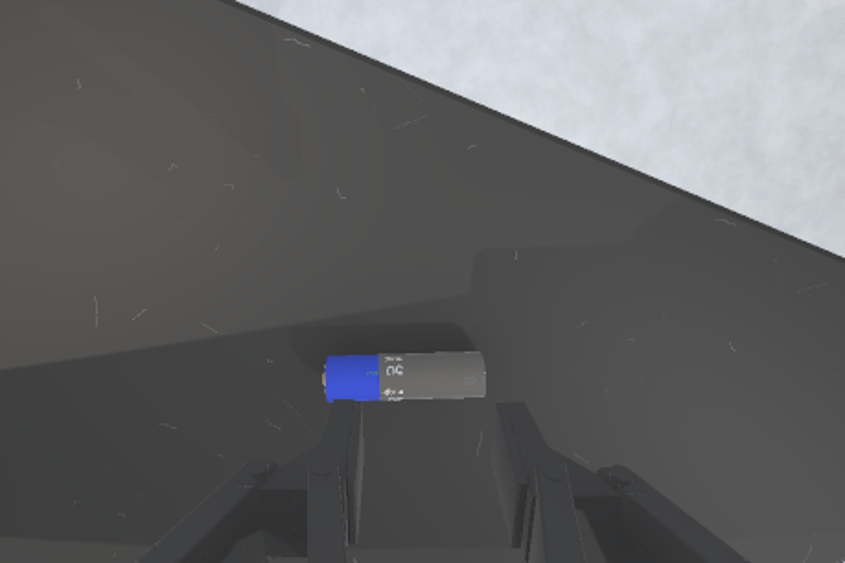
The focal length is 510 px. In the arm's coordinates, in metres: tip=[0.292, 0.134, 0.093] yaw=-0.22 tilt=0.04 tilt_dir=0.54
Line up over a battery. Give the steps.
Battery: at (405, 376)
Spot straight below the gripper: (411, 308)
Offset right in the picture ~ -0.003 m
Offset up in the picture ~ -0.021 m
Picture right, in the arm's axes = (cos(yaw), sin(yaw)) = (cos(-0.22), sin(-0.22)) = (0.976, -0.218)
Picture up, in the arm's axes = (-sin(yaw), cos(yaw)) = (0.218, 0.976)
Move = offset right * picture right + offset up * picture up = -0.003 * (0.976, -0.218) + (-0.021) * (0.218, 0.976) = (-0.008, -0.020) m
Target = tip + move = (0.292, 0.134) + (-0.008, -0.020) = (0.284, 0.114) m
Length of the move = sqrt((-0.008)**2 + (-0.020)**2) = 0.022 m
Lined up to begin with (within 0.02 m)? 0.022 >= 0.02, so no
